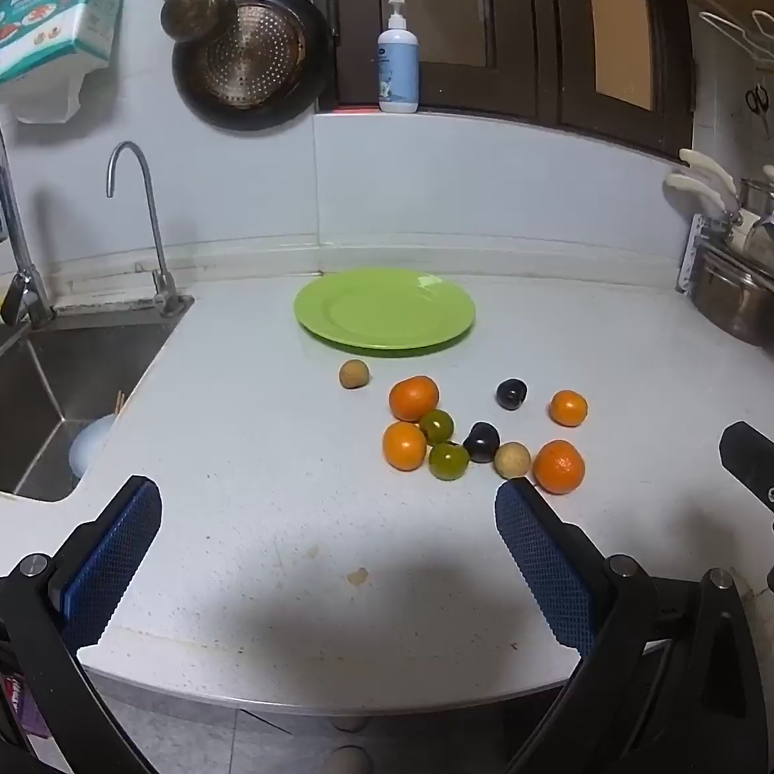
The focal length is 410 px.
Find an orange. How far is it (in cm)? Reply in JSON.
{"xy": [558, 471], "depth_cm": 24.2}
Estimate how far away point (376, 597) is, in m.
0.21
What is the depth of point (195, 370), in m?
0.41
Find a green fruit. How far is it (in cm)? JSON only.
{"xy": [448, 459], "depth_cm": 27.0}
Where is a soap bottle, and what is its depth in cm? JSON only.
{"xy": [397, 45], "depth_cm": 43.2}
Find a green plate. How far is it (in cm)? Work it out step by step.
Location: (364, 308)
Opposite edges: (294, 309), (474, 309)
Size in the image = 474 - 294 = 180 px
True size ≈ 21.7 cm
Depth = focal length * true size / size in the image = 410 * 21.7 / 180 = 49.4 cm
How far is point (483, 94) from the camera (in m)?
0.51
